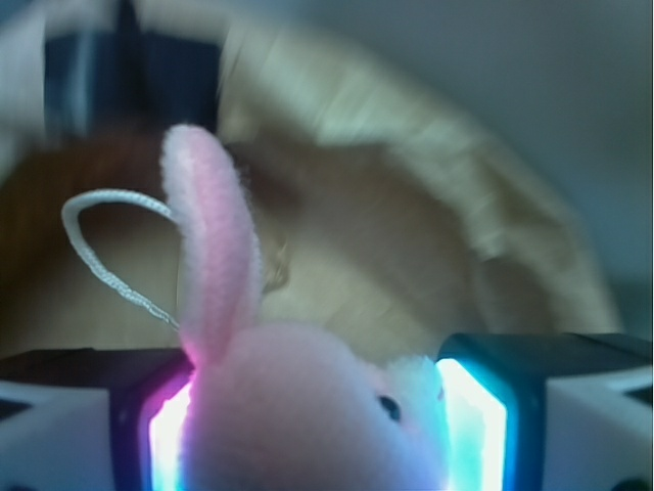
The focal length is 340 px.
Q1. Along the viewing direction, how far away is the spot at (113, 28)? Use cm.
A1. 7.0 cm

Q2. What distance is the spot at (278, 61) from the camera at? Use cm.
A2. 8.1 cm

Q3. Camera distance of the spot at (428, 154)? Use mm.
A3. 84 mm

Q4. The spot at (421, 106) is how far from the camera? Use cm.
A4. 8.6 cm

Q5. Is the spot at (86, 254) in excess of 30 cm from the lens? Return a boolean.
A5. false

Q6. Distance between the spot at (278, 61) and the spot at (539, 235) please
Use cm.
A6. 8.6 cm

